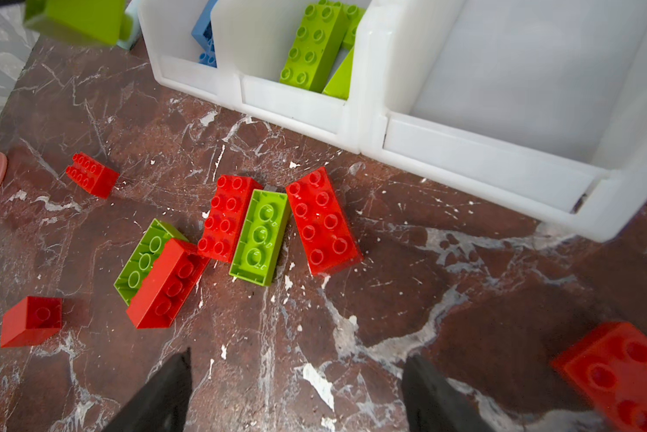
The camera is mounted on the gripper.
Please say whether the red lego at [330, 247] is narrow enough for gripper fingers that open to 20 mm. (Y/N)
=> N.
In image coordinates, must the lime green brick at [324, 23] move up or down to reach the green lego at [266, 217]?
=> down
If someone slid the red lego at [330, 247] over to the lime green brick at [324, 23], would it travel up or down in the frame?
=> up
